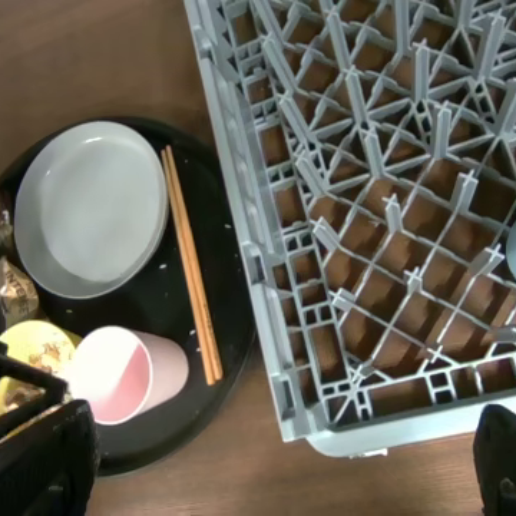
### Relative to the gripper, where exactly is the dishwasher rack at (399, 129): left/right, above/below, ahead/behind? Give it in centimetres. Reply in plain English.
10.4 centimeters right, 0.3 centimeters up and 34.6 centimeters forward from the fingertips.

